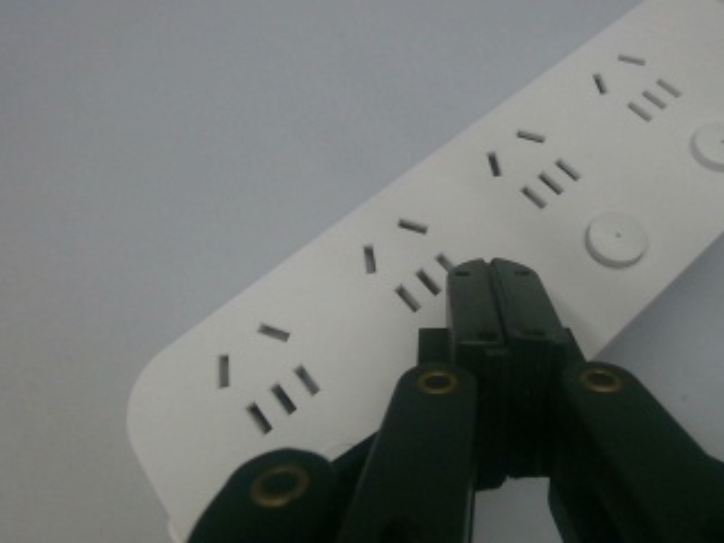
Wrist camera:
Q1. I'm curious how wide the round button at (616, 231) is. Tell me briefly.
A1. Probably around 1.4cm.

